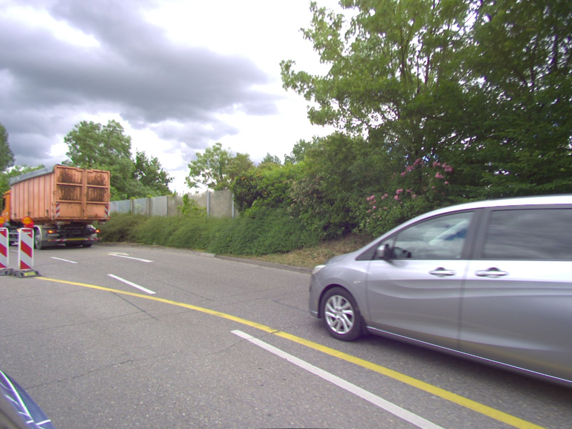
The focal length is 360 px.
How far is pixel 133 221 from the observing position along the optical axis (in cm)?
2058

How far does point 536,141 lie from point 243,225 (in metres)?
8.77

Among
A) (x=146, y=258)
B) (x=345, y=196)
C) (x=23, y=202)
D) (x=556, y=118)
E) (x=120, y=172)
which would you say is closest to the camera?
(x=556, y=118)

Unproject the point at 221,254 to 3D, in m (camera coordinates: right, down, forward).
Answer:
(-2.33, 1.40, 12.88)

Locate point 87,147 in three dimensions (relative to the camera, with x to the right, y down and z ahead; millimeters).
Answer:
(-22935, -7526, 41918)

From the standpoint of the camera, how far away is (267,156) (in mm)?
40411

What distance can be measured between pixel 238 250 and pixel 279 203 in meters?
2.23

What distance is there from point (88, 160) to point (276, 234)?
39512 mm

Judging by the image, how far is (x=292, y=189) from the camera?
12.6 meters

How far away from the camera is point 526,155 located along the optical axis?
660 cm

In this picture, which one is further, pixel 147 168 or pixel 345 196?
pixel 147 168

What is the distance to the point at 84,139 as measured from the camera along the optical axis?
44783 mm

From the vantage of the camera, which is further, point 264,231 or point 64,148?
point 64,148

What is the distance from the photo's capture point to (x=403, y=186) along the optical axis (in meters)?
9.44

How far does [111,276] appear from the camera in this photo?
31.7 feet

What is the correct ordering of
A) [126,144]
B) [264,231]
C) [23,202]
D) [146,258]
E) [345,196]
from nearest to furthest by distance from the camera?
[345,196] < [264,231] < [146,258] < [23,202] < [126,144]

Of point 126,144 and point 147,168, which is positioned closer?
point 126,144

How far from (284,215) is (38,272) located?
7754mm

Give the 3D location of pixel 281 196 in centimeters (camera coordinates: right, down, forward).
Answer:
(-17, -61, 1269)

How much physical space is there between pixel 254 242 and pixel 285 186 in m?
2.39

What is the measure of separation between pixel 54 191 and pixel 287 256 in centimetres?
1173

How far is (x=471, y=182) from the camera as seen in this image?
9.58 m

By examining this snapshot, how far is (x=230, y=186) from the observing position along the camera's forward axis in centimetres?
1626
